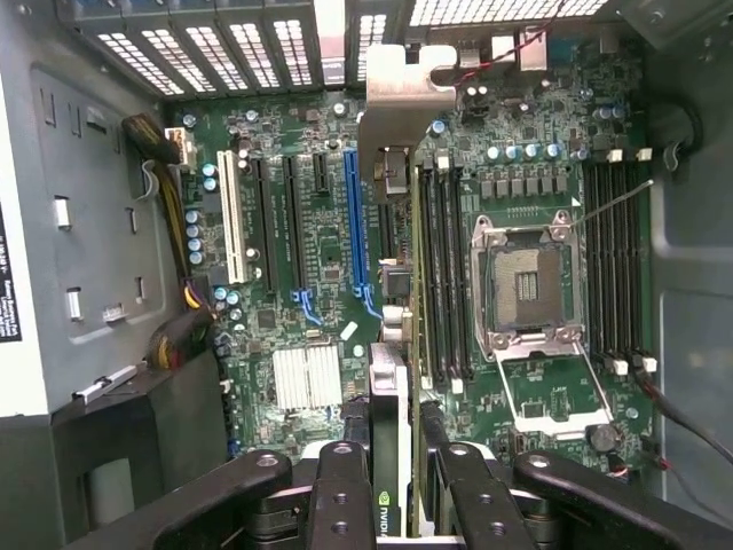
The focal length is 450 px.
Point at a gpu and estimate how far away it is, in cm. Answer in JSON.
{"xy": [391, 379], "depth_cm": 13.9}
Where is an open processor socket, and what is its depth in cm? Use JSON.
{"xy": [530, 281], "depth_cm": 31.4}
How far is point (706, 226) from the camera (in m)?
0.272
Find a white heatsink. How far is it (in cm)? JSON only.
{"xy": [307, 376], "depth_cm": 31.0}
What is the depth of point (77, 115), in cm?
20.2
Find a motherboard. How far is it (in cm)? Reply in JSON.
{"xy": [326, 246], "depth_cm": 30.8}
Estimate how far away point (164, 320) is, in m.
0.274
